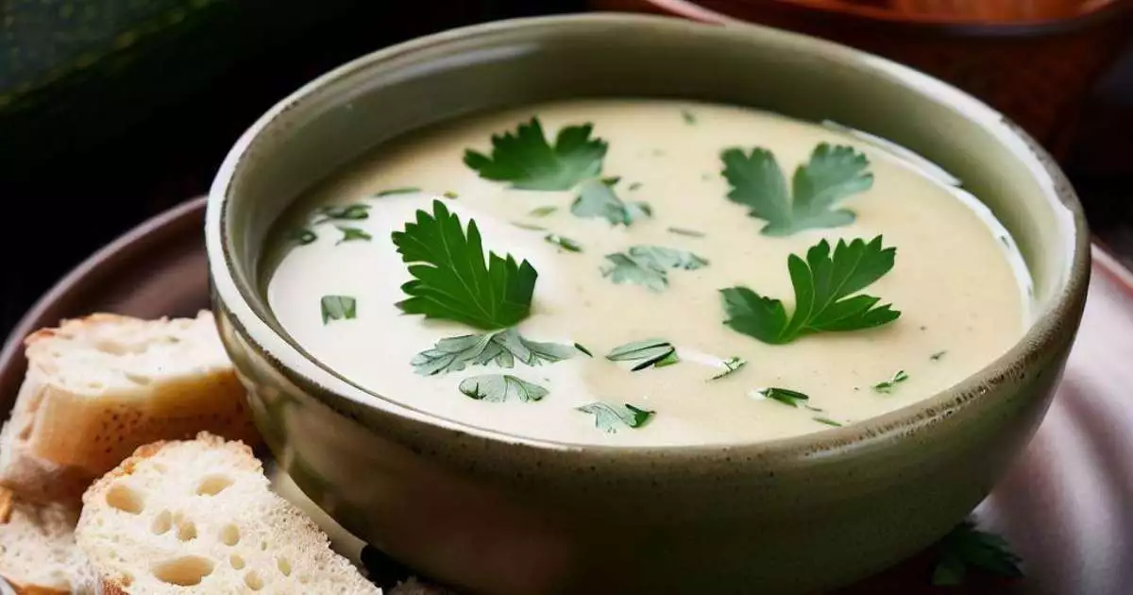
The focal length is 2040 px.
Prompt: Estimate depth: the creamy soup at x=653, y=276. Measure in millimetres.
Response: 377 mm

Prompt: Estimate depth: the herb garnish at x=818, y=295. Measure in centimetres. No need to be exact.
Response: 36 cm

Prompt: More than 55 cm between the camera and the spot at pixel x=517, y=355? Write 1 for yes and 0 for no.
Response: 0

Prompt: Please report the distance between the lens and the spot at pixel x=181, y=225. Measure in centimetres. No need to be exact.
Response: 43 cm

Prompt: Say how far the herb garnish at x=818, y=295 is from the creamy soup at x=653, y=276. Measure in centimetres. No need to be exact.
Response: 3 cm

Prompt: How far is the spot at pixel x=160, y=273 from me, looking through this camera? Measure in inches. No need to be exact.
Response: 17 in

